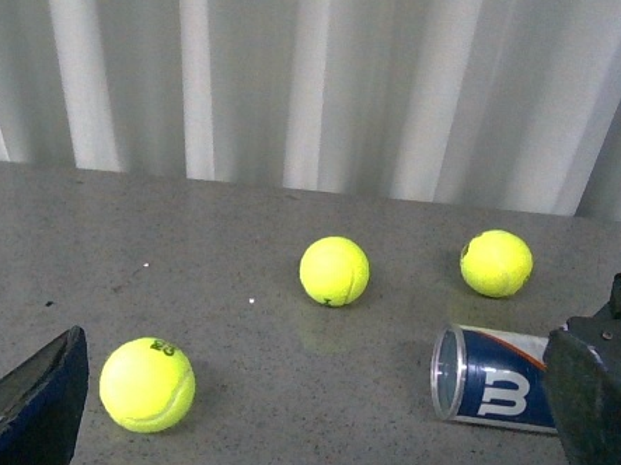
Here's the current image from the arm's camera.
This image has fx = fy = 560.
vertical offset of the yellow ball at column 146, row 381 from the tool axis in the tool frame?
20.1 centimeters down.

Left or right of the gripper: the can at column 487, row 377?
Right.

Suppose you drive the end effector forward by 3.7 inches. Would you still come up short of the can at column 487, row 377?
Yes.

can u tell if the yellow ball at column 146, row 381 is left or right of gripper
Left.

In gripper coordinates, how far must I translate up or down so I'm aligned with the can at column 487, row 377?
21.0 centimeters down.

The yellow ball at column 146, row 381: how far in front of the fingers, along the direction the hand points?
Around 19.7 centimeters.

